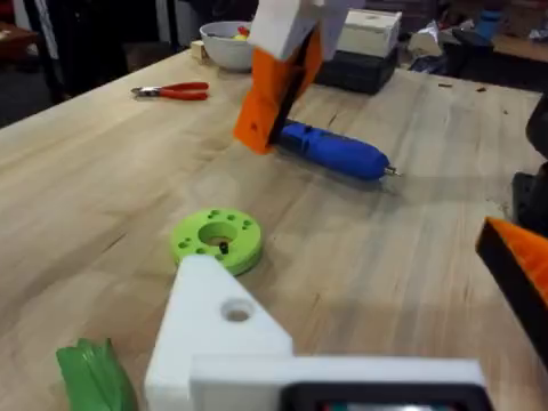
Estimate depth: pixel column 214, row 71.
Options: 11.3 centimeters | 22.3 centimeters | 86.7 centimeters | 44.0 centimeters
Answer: 86.7 centimeters
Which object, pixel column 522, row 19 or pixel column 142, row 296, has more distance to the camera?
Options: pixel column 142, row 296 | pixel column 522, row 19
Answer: pixel column 522, row 19
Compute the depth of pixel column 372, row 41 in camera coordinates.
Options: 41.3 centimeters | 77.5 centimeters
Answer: 77.5 centimeters
